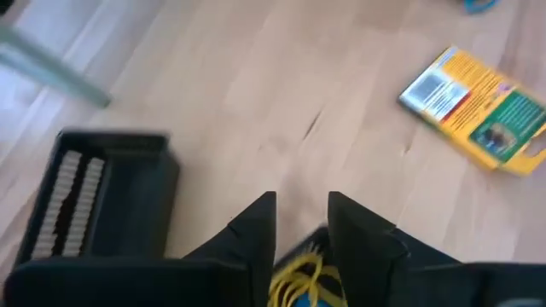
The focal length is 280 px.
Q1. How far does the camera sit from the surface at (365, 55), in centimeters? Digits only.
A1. 27.9

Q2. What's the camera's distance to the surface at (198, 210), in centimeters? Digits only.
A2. 26.4

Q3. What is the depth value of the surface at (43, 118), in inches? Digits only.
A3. 13.0

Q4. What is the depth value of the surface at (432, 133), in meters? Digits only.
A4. 0.247

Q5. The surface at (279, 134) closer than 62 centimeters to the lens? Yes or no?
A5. yes

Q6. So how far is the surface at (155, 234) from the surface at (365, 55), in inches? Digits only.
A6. 10.3

